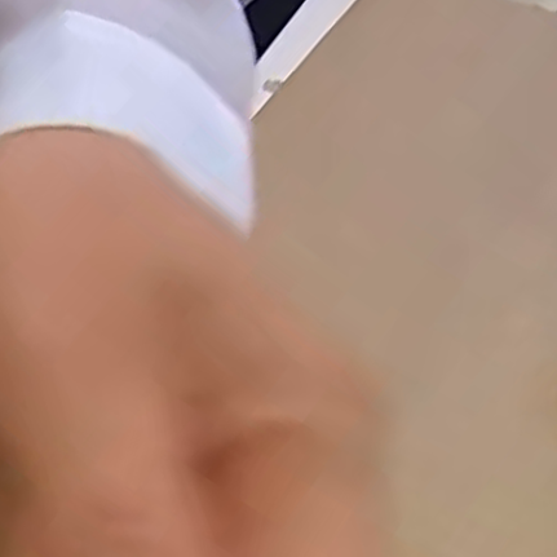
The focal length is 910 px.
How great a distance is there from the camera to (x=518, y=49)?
0.361 meters

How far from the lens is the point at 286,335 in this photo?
12.0 cm

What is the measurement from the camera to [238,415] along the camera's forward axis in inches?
4.66

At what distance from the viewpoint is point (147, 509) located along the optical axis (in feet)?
0.356

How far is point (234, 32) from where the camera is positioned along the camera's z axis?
9.44 inches

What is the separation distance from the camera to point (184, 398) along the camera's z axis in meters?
0.119

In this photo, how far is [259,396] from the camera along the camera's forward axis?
119mm

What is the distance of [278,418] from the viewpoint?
0.118 meters
